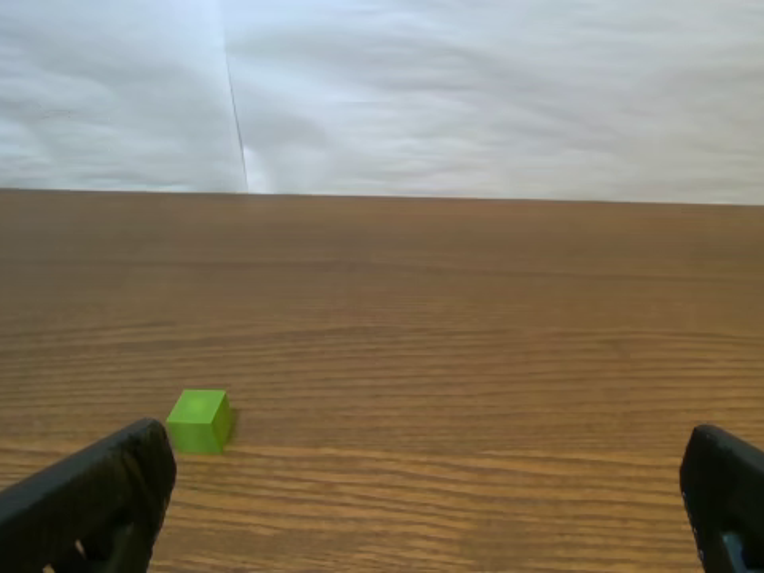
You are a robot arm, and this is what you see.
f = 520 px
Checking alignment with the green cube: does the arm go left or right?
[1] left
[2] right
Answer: 1
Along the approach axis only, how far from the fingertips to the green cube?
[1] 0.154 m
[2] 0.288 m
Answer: 1
